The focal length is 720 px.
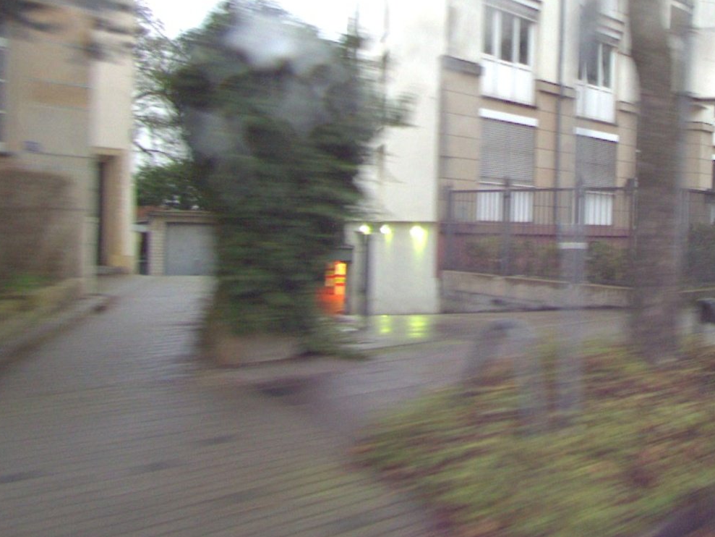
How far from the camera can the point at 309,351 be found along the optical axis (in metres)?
7.30

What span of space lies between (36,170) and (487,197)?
33.4 ft

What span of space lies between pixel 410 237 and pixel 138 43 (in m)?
14.2

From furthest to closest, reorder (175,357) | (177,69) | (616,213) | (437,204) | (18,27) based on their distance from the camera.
1. (616,213)
2. (437,204)
3. (175,357)
4. (177,69)
5. (18,27)

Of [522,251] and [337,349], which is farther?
[522,251]

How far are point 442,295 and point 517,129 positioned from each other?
15.4 ft

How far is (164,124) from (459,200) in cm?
1089

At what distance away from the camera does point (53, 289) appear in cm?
1032

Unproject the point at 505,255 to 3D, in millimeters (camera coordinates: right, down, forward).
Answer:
(3089, -261, 14697)

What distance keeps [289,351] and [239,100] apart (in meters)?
2.32

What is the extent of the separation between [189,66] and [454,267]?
11.1 metres

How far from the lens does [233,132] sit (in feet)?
20.5

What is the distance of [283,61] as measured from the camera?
611 centimetres

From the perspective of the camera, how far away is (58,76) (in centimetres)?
1158

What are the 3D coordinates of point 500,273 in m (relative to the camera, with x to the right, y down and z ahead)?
(3.00, 0.10, 14.76)

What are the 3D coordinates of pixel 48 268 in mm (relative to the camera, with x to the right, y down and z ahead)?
(-4370, -23, 11166)

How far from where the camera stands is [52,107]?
1156cm

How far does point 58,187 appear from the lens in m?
10.7

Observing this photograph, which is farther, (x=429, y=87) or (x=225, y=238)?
(x=429, y=87)

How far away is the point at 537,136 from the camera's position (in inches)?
713

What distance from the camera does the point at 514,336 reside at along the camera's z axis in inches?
329

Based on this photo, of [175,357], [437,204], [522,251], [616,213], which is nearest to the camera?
[175,357]

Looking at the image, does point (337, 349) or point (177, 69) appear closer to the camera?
point (177, 69)
